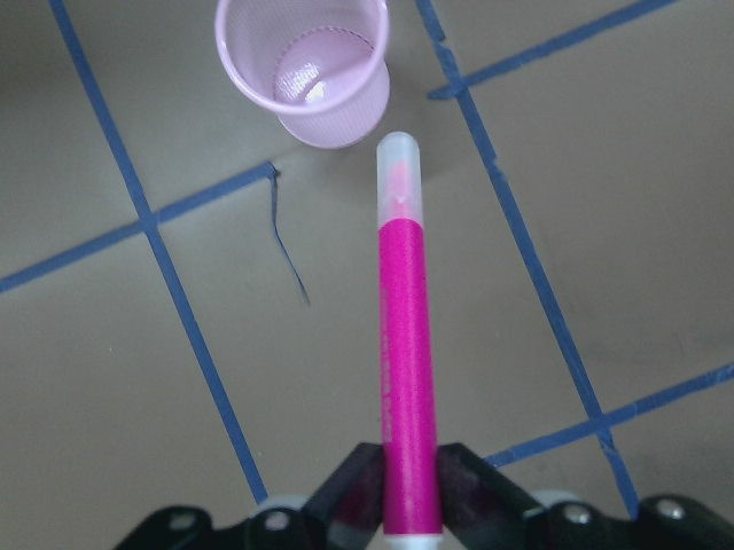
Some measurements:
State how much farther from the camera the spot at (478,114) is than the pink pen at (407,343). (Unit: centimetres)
Something like 20.0 centimetres.

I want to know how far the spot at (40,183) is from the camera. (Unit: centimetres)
39.0 centimetres.

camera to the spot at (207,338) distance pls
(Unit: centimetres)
I'd say 38.3 centimetres.

